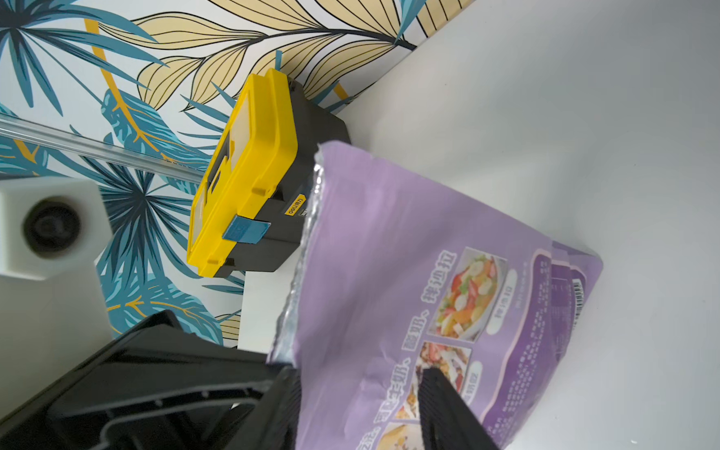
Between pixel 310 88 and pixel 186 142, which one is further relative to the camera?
pixel 186 142

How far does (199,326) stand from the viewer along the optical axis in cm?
75.4

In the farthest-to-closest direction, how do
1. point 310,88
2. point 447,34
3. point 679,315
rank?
1. point 310,88
2. point 447,34
3. point 679,315

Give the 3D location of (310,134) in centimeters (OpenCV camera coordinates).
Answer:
(-7.1, -12.1, 39.4)

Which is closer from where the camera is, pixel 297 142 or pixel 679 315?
pixel 679 315

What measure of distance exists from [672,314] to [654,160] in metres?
0.10

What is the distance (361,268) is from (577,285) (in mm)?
189

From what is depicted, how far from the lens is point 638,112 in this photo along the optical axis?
0.695 feet

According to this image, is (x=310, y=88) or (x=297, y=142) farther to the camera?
(x=310, y=88)

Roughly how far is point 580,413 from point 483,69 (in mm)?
324

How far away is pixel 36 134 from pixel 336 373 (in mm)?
895

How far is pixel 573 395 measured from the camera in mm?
212

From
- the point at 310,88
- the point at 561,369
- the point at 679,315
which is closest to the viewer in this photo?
the point at 679,315

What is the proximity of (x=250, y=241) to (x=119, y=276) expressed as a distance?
1.473 ft

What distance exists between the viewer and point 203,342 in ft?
0.39

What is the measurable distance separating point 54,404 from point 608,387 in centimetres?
30.7

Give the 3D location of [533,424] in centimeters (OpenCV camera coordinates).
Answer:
(14.3, 15.4, 22.8)

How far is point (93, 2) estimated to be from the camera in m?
0.38

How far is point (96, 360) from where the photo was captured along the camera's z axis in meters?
0.11

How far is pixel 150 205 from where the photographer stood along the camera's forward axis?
739mm

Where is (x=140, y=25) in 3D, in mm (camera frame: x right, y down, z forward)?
(-328, -277, 408)

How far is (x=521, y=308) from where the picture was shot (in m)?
0.14

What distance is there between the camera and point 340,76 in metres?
0.49
